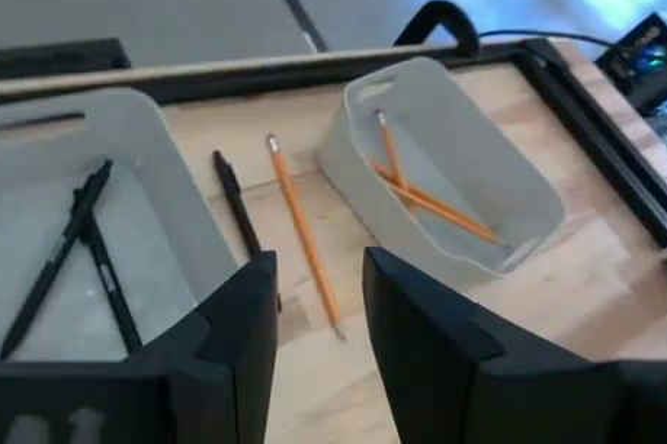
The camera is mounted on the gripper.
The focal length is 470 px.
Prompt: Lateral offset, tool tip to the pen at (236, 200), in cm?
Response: left: 4.3 centimeters

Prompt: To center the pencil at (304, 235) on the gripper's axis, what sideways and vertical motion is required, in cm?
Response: right: 1.3 centimeters, then down: 11.5 centimeters

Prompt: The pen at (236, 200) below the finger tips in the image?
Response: no

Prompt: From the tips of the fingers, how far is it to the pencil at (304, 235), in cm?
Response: 28.2 centimeters

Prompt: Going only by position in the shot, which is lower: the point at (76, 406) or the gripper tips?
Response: the point at (76, 406)

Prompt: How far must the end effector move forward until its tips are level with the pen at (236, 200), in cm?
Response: 25.9 centimeters

